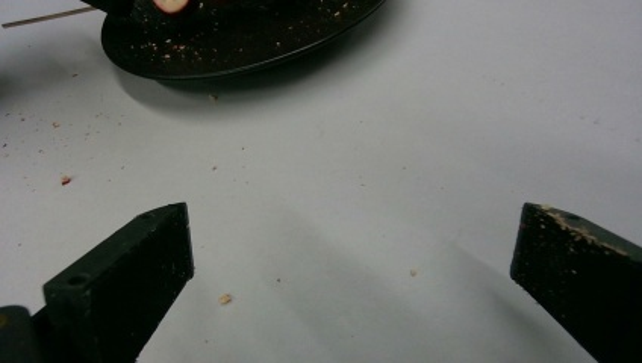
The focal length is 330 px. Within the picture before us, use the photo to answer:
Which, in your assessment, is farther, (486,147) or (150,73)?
(150,73)

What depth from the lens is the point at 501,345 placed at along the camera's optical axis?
0.098m

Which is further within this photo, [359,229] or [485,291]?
[359,229]

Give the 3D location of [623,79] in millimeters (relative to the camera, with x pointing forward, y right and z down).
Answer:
(149, 138, -46)

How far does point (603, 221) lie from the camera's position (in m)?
0.114

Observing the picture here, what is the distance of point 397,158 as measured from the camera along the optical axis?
0.477 feet

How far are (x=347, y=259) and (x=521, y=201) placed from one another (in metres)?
0.069

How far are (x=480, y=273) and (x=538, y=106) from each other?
0.286 feet

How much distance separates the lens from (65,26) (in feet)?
0.957

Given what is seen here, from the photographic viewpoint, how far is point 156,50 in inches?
8.17

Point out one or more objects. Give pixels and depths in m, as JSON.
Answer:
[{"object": "black plate", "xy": [250, 46], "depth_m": 0.197}]

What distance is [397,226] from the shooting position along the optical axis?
12.7 cm

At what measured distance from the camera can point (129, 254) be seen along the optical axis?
0.208ft

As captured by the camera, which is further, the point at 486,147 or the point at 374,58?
the point at 374,58

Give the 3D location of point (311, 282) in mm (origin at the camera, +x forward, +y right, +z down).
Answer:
(120, -3, 37)

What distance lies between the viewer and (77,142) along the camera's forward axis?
191 mm

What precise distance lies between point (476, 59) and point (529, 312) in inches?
5.06

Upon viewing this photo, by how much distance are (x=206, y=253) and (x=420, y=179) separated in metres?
0.093
